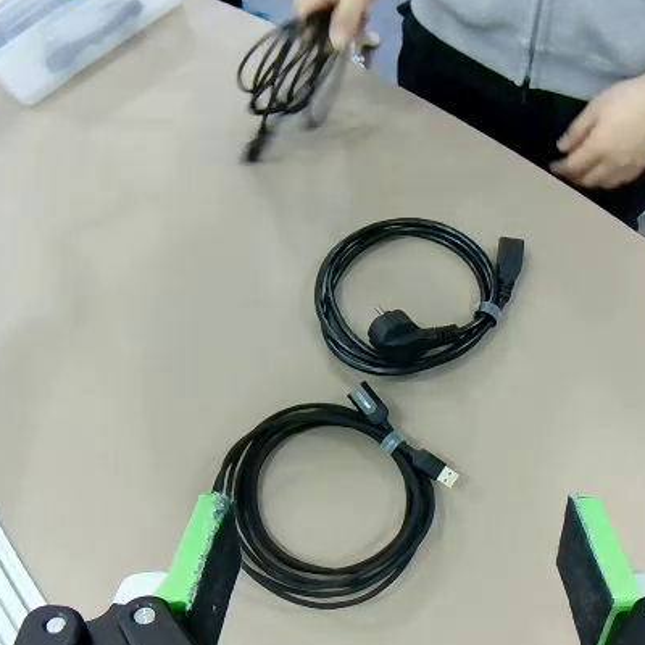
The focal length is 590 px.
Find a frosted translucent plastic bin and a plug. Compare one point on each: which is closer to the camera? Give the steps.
Frosted translucent plastic bin: pixel (36, 39), depth ≈ 58.6 cm
Plug: pixel (399, 339), depth ≈ 44.5 cm
Compare the depths: 44.5 < 58.6
Answer: plug
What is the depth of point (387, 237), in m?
0.52
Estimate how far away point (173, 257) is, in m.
0.53
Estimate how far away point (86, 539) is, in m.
0.42
